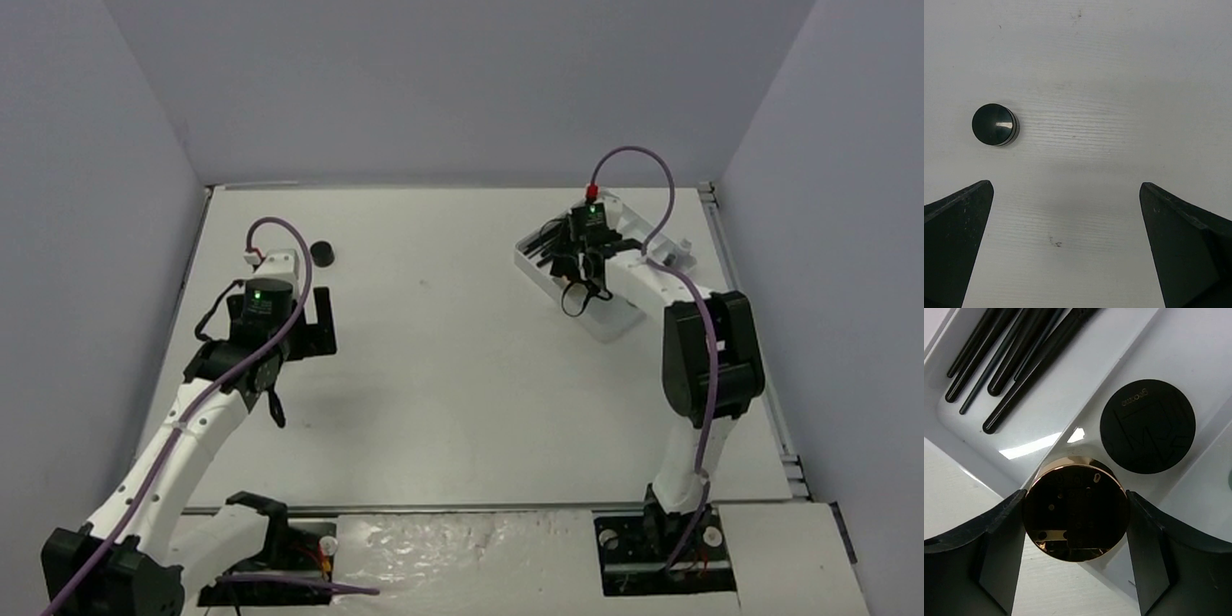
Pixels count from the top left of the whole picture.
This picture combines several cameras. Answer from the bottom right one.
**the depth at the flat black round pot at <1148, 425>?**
Estimated at 161 millimeters.

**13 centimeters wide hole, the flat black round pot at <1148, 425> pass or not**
yes

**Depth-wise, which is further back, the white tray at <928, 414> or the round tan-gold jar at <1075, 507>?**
The white tray, I'd say.

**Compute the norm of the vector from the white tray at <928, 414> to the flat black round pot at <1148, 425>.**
Estimated: 162 millimeters.

